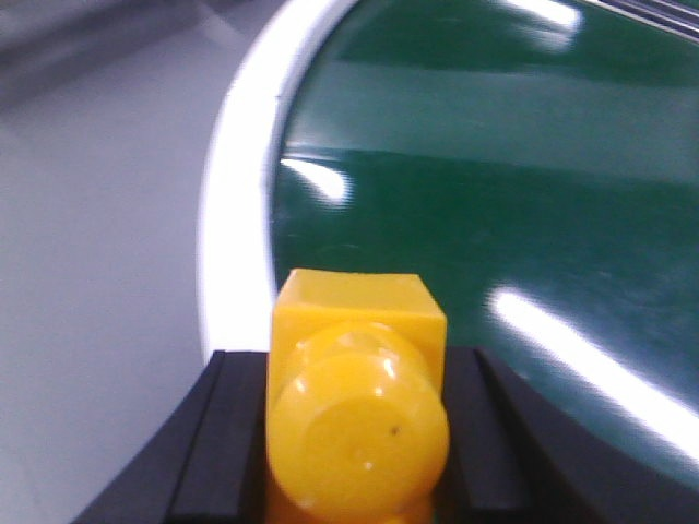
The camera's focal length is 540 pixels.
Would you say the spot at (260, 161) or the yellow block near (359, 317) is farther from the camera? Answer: The spot at (260, 161)
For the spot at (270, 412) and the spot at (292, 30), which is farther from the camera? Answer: The spot at (292, 30)
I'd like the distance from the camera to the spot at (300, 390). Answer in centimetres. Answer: 8.3 centimetres
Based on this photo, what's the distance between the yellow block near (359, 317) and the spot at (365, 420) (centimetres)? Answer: 2.1 centimetres
